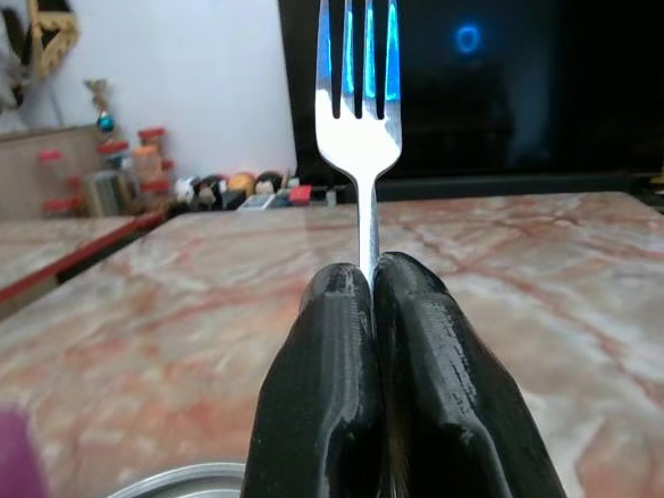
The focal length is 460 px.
Question: Depth comparison between pixel (x=25, y=264) and pixel (x=267, y=307): which is farther? Format: JSON
Answer: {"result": "pixel (x=25, y=264)"}

Question: Give me the range from the camera to pixel (x=636, y=440). (Unit: mm) Format: JSON
Answer: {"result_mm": 293}

Question: How far is pixel (x=582, y=387) from where the picture was taken? (Unit: mm) Format: JSON
Answer: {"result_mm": 344}

Question: More than 300 mm between the camera and pixel (x=453, y=273)? Format: JSON
Answer: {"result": true}

